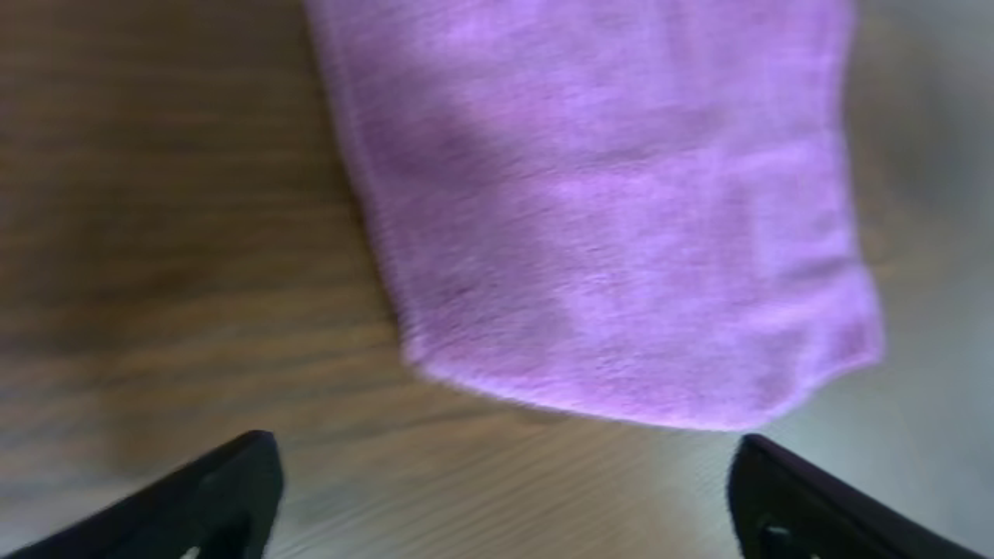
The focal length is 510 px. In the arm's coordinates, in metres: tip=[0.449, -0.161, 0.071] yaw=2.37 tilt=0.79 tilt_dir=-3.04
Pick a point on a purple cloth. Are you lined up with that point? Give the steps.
Purple cloth: pixel (595, 145)
Going straight down, the gripper lands at: (366, 410)
Error right in the picture ≈ 0.090 m
Error up in the picture ≈ 0.103 m
Picture right, in the arm's axes = (cos(yaw), sin(yaw)) = (cos(2.37), sin(2.37)) = (-0.717, 0.697)
Picture up, in the arm's axes = (-sin(yaw), cos(yaw)) = (-0.697, -0.717)
Move = error right * picture right + error up * picture up = 0.090 * (-0.717, 0.697) + 0.103 * (-0.697, -0.717) = (-0.136, -0.011) m
Goal = tip + move = (0.449, -0.161) + (-0.136, -0.011) = (0.313, -0.172) m
Length of the move = sqrt((-0.136)^2 + (-0.011)^2) = 0.136 m
Lined up (within 0.02 m)? 0.136 >= 0.02, so no
